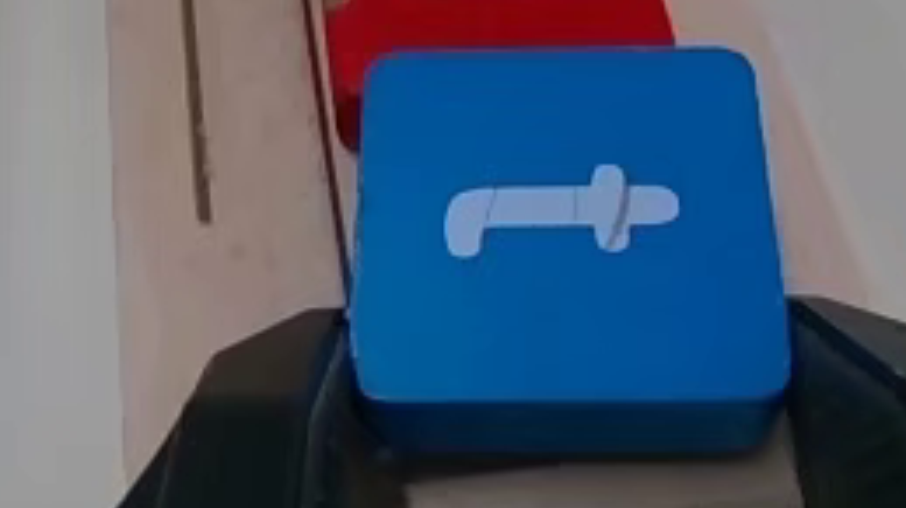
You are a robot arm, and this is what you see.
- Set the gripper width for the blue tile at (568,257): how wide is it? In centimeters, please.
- 2.9 centimeters
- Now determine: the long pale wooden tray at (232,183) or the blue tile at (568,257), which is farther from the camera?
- The long pale wooden tray
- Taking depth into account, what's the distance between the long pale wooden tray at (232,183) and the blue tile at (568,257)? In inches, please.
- 1.6 inches
